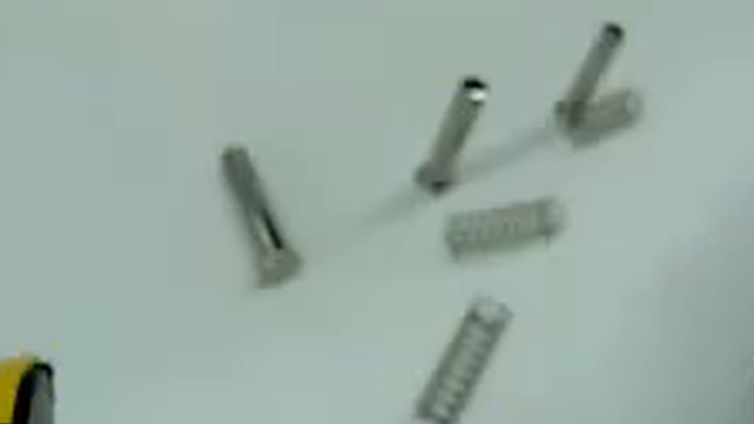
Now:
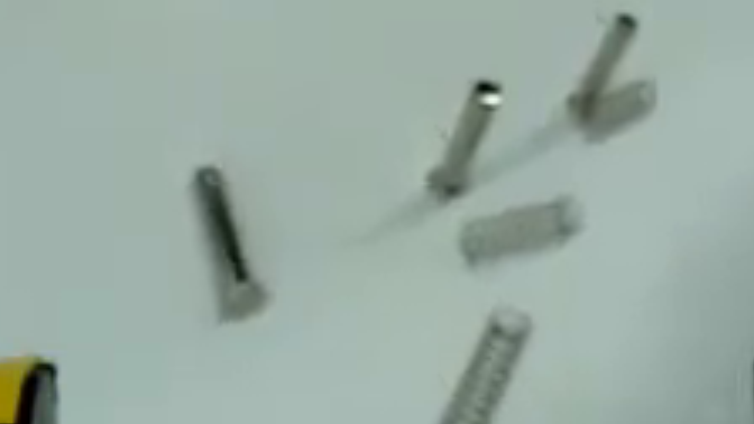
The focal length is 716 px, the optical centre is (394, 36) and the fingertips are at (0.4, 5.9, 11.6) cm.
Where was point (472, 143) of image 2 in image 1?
[459, 139]
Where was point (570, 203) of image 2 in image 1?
[553, 204]
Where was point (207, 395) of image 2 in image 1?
[206, 370]
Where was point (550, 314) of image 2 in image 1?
[530, 307]
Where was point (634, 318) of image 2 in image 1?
[616, 314]
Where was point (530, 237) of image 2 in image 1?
[514, 234]
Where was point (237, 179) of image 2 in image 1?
[259, 159]
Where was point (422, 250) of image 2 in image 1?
[409, 242]
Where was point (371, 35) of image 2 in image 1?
[369, 37]
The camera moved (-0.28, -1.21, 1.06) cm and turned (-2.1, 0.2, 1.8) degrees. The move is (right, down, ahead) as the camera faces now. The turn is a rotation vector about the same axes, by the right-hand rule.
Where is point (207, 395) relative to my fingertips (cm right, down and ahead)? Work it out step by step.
Same point in image 1: (206, 370)
Lens distortion: too large to triangulate
Depth ≈ 20.8 cm
Right of the camera ≈ -6.2 cm
Down from the camera ≈ 11.8 cm
From the fingertips = (right, down, depth) − fingertips = (-6.2, 11.8, 20.8) − (0.4, 5.9, 11.6) = (-6.6, 5.9, 9.2) cm
Would closing now pinch that exact spot? no
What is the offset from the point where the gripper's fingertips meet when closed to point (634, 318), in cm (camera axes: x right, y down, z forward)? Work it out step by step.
Same point in image 1: (616, 314)
Lens distortion: large, but it has little effect on this depth
With the camera's turn undone = (616, 314) rotated by (2.1, -0.2, -1.8) degrees = (618, 277)
Shift in y = 277 − 318 = -41 px
Pixels from centre = 277 − 36 = 241 px
Depth = (focal length × move down − pixels from centre × move ahead) ÷ shift = (716 × (-1.21) − 241 × 1.06) ÷ (-41) = (-866.36 − 255.46) ÷ (-41) = -1121.82 ÷ (-41) = 27.4 cm
Right of the camera ≈ 10.1 cm
Down from the camera ≈ 11.9 cm
From the fingertips = (right, down, depth) − fingertips = (10.1, 11.9, 27.4) − (0.4, 5.9, 11.6) = (9.7, 6.0, 15.8) cm
Would closing now pinch that exact spot? no
